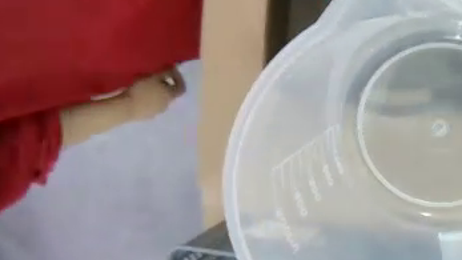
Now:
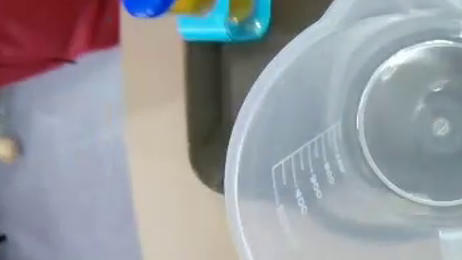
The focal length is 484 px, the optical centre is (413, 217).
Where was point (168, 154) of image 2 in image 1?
[237, 74]
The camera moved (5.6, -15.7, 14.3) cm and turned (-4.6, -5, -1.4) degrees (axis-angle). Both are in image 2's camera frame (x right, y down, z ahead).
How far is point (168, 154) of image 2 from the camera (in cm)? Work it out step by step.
Match in image 1: (237, 74)
Lens distortion: too large to triangulate
Depth: about 37.7 cm
